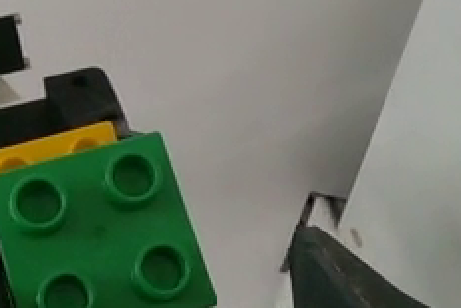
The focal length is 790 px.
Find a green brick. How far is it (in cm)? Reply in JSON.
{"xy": [100, 251], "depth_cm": 13.4}
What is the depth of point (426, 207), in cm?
50.9
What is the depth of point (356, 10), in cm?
66.7
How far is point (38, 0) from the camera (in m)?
0.66
